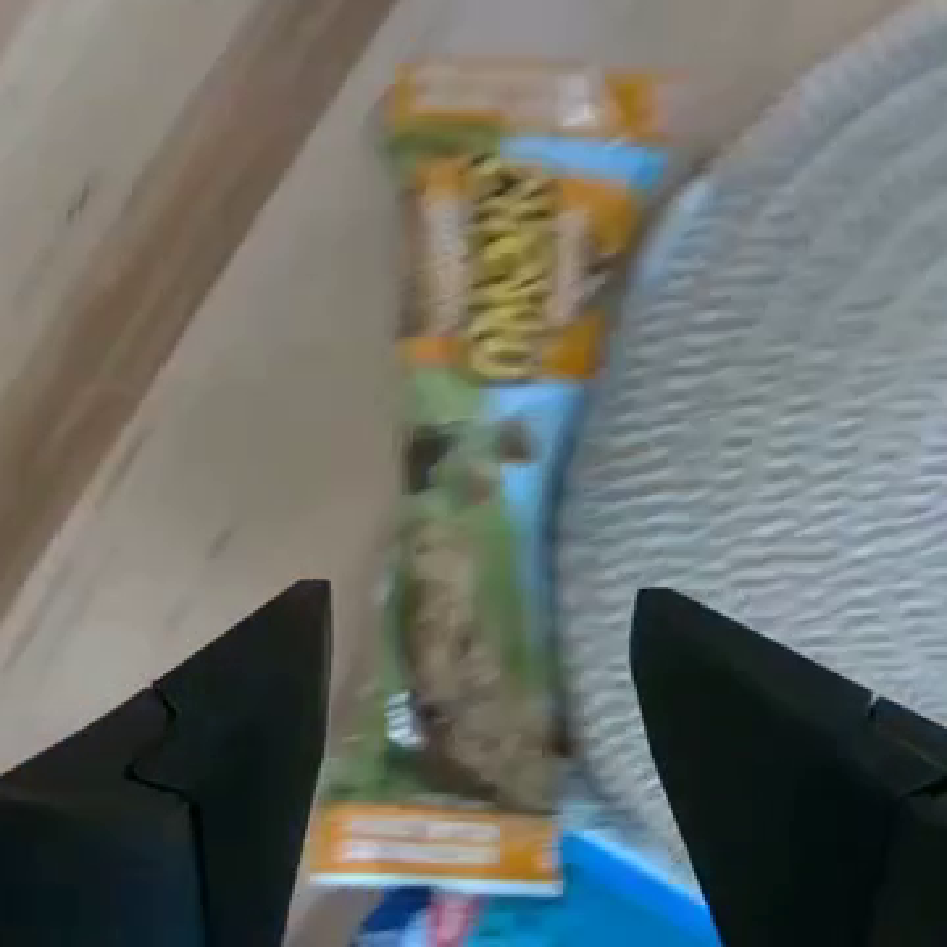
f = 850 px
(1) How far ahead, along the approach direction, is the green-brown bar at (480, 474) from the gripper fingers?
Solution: approximately 3.0 cm
